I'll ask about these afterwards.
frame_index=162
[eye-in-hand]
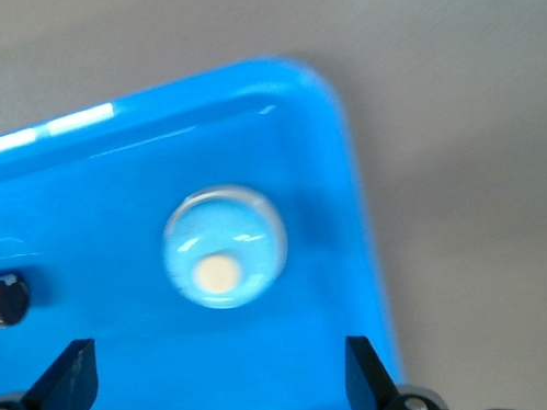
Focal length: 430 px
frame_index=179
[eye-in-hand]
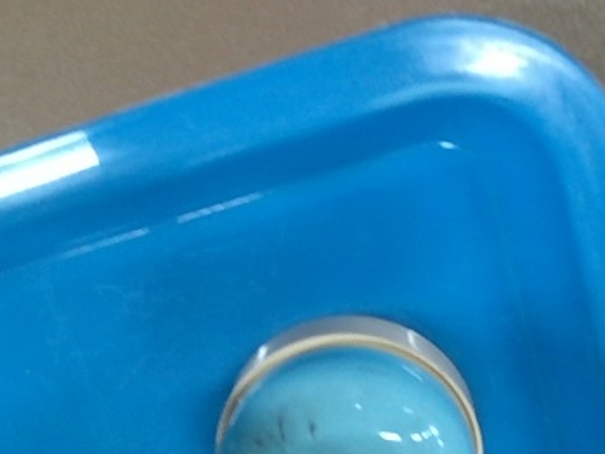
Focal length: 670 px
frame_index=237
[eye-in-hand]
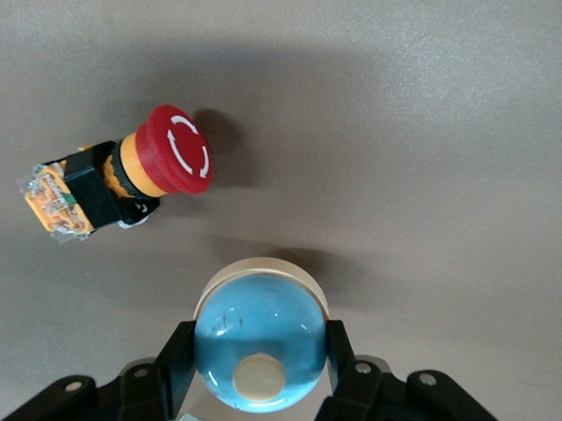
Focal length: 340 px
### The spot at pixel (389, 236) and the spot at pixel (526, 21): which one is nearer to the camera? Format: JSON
{"result": "spot at pixel (526, 21)"}

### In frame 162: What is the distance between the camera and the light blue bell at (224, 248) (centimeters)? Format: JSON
{"result_cm": 20.4}

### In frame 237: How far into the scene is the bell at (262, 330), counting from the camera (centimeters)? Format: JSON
{"result_cm": 13.2}

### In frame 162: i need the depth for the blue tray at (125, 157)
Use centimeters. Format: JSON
{"result_cm": 22.9}

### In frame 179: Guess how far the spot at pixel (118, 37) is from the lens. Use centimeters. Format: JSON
{"result_cm": 16.2}

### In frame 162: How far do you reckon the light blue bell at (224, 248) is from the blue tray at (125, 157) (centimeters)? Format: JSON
{"result_cm": 7.9}

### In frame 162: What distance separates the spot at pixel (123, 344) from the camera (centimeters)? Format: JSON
{"result_cm": 26.6}

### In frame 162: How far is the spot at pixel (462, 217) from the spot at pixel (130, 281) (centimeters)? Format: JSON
{"result_cm": 19.3}

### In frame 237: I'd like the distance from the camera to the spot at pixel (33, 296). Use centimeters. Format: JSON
{"result_cm": 20.5}

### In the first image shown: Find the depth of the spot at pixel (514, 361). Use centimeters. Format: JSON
{"result_cm": 26.2}

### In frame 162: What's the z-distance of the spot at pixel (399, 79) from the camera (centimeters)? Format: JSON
{"result_cm": 21.4}

